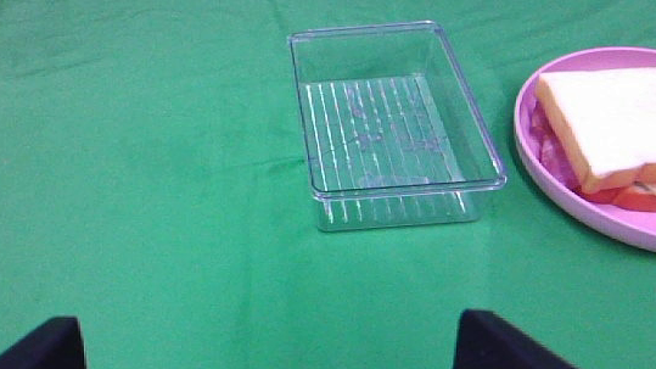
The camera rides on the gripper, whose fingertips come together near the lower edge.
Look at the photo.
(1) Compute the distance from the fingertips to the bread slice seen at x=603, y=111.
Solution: 42.9 centimeters
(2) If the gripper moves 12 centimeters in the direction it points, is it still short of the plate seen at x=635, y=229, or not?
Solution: yes
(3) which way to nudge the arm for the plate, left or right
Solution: right
